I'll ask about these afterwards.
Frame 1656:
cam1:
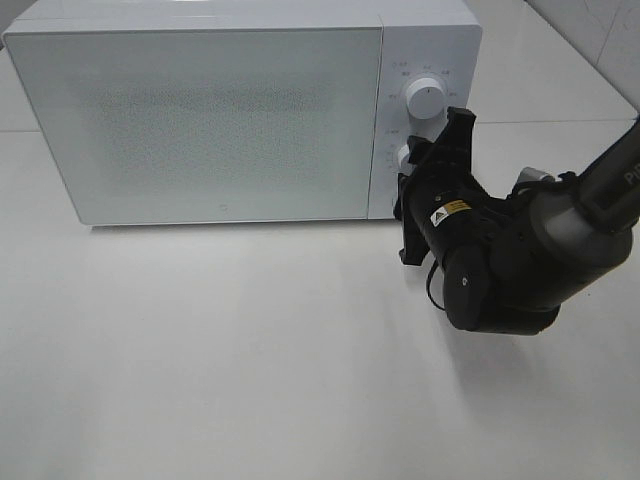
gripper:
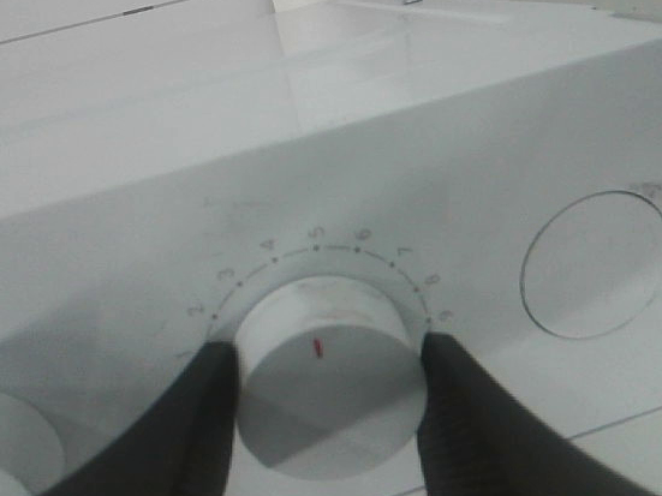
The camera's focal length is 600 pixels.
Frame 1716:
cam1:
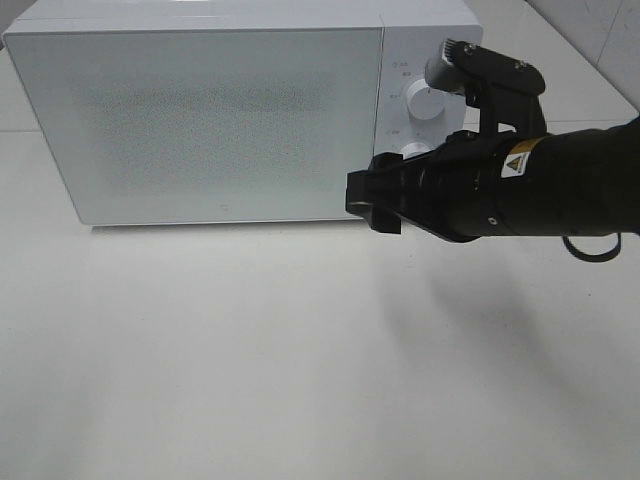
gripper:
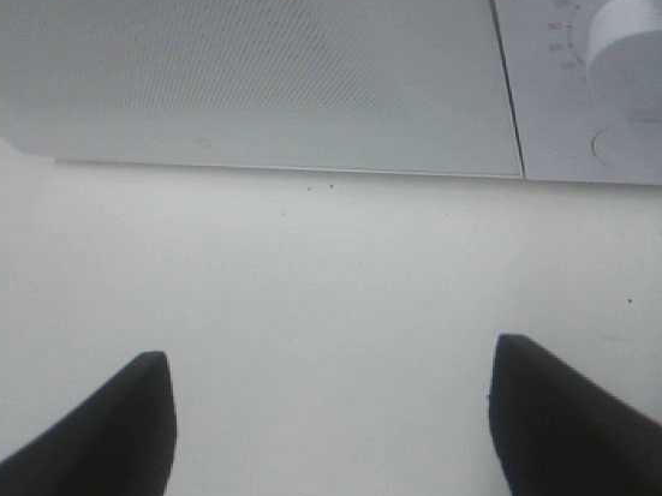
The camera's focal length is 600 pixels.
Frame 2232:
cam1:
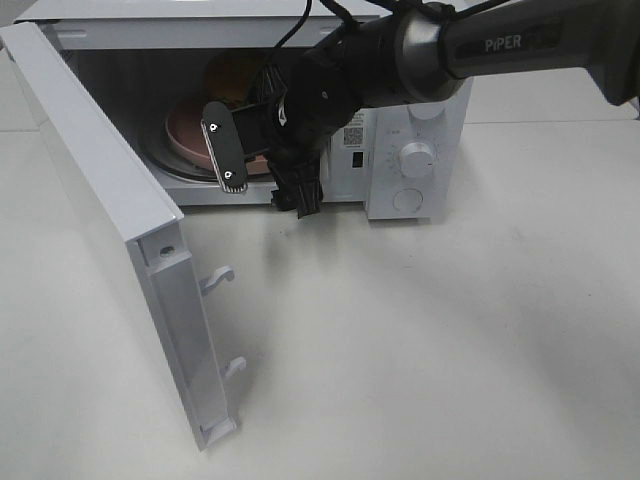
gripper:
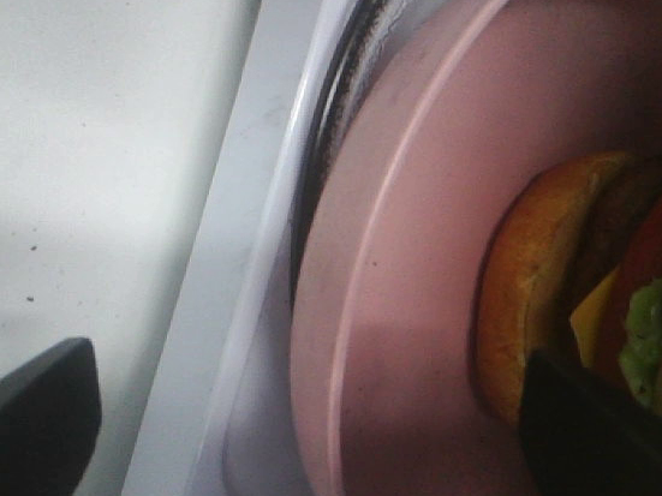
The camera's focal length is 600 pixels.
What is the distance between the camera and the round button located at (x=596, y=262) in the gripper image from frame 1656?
126 mm
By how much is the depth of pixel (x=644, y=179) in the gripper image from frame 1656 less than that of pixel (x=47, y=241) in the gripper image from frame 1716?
283 mm
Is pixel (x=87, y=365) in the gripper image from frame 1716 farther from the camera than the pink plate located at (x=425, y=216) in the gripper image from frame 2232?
Yep
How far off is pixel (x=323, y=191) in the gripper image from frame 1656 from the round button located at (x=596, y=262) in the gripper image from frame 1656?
60 mm
